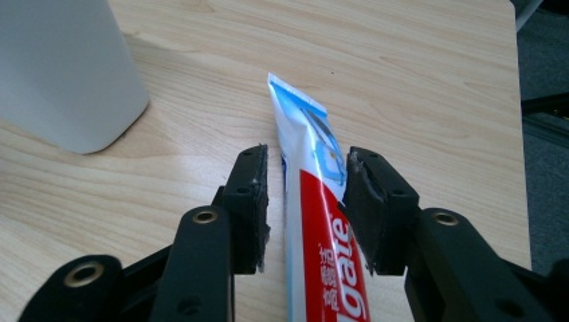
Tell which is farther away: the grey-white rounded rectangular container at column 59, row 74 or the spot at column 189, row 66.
the spot at column 189, row 66
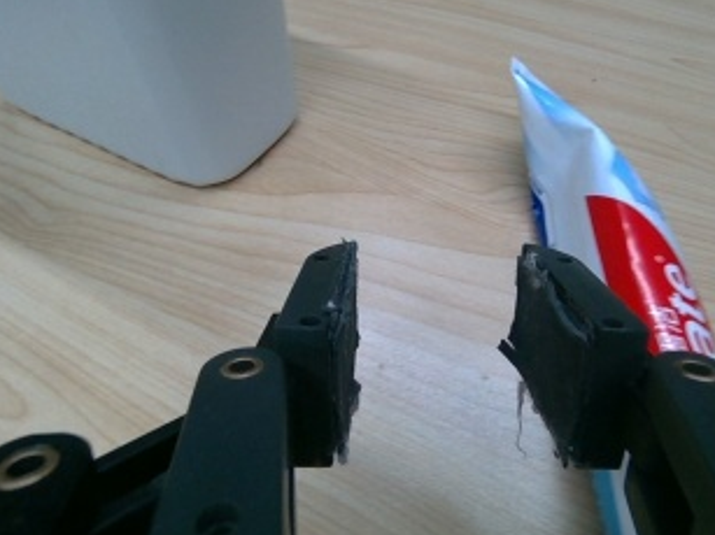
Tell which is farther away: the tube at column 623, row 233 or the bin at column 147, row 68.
the bin
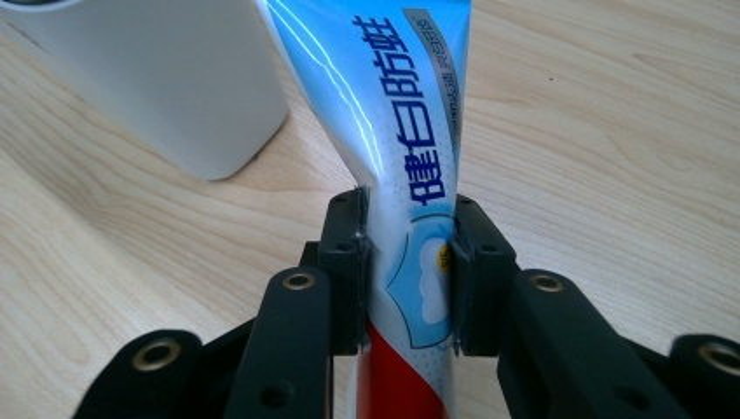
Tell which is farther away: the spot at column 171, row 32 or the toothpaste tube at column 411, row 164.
the spot at column 171, row 32
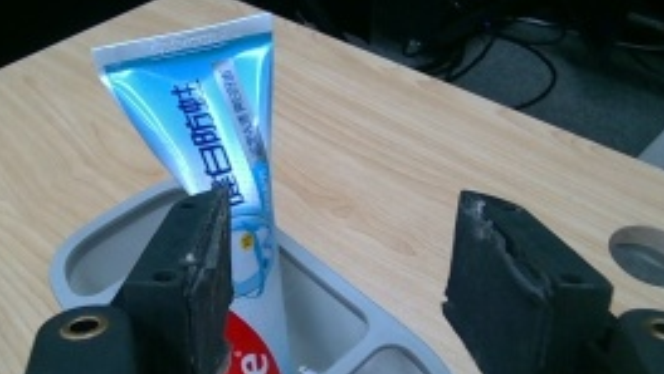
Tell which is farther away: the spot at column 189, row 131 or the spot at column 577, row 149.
the spot at column 577, row 149
